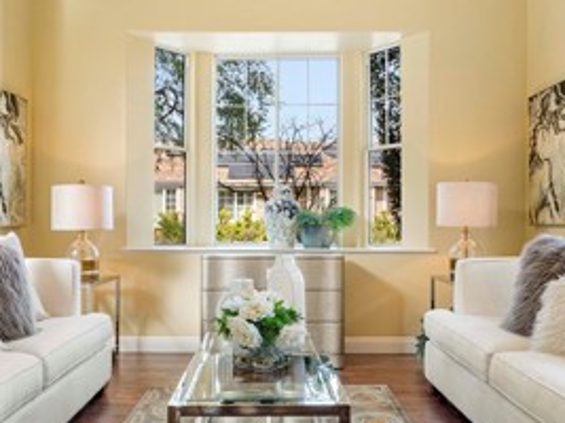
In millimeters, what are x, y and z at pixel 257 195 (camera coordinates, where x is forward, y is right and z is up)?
(4924, -211, 127)

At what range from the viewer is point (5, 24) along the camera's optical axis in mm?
4126

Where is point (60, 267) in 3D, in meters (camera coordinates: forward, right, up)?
(3.26, -1.23, -0.31)

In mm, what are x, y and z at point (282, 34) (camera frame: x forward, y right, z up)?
(4529, -2, 1328)

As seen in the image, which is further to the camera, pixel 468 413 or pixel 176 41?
pixel 176 41

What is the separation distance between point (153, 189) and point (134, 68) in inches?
36.9

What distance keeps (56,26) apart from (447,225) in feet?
10.6

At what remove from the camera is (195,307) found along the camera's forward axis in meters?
4.50

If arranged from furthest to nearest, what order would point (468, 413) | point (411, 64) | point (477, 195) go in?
1. point (411, 64)
2. point (477, 195)
3. point (468, 413)

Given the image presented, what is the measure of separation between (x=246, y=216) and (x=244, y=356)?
2.73 m

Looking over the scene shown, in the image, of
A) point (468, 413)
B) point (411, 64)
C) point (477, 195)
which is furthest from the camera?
point (411, 64)

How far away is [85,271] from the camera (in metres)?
4.07

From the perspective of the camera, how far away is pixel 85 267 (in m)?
4.14

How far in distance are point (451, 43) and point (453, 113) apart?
521mm

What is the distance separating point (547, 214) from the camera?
4.12m

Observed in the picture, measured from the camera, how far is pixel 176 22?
14.7 ft

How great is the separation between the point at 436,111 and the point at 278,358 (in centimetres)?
291

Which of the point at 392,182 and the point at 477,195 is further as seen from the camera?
the point at 392,182

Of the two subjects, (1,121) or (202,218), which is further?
(202,218)

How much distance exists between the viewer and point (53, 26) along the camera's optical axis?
4.50 metres

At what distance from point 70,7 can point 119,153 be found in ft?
3.78

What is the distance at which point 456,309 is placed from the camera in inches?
134

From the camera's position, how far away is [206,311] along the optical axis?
415cm
